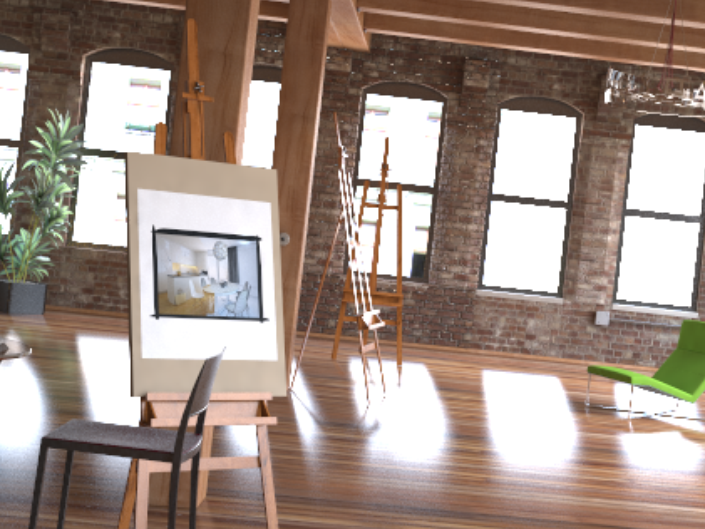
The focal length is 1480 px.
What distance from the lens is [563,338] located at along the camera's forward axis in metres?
16.0

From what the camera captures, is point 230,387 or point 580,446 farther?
point 580,446

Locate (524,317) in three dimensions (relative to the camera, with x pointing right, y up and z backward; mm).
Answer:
(1869, -573, -16006)

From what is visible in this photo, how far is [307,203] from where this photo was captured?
11.2 metres

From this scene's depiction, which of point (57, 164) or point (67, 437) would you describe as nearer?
point (67, 437)

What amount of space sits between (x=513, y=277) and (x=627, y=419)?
471 cm

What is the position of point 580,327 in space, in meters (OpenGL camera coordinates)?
(2.47, -0.69, -15.98)

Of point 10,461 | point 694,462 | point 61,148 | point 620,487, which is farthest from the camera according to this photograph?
point 61,148

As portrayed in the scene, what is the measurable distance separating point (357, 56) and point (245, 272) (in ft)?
33.0

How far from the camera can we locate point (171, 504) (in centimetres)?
424

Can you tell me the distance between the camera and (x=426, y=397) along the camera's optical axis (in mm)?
11767

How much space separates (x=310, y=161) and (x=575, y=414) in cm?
286

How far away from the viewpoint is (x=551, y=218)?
16.1 m

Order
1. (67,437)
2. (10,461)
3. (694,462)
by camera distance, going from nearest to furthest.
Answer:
1. (67,437)
2. (10,461)
3. (694,462)

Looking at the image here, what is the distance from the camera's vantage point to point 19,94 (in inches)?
644

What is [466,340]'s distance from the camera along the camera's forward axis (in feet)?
52.6

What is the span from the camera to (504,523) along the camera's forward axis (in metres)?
7.17

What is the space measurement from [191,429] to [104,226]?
973 centimetres

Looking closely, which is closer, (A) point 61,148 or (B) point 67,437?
(B) point 67,437

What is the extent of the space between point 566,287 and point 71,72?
5.74 meters

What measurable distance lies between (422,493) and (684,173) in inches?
361

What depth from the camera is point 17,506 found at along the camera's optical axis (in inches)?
262

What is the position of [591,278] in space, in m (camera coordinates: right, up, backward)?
(2.60, -0.16, -15.96)
